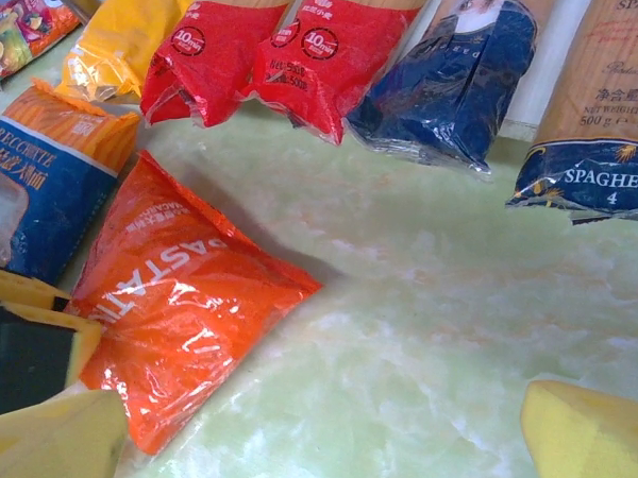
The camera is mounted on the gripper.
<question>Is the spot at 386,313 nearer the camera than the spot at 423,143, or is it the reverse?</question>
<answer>spot at 423,143</answer>
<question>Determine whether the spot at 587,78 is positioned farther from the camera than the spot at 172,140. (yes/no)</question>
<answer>no</answer>
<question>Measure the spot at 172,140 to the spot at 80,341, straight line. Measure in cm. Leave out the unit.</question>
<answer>21.9</answer>
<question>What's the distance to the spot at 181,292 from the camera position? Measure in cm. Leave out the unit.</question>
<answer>24.3</answer>
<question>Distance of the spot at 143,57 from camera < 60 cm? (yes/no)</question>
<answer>yes</answer>
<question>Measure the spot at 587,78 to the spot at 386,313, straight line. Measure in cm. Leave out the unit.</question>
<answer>16.9</answer>
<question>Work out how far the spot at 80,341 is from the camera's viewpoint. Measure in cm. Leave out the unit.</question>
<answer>22.3</answer>
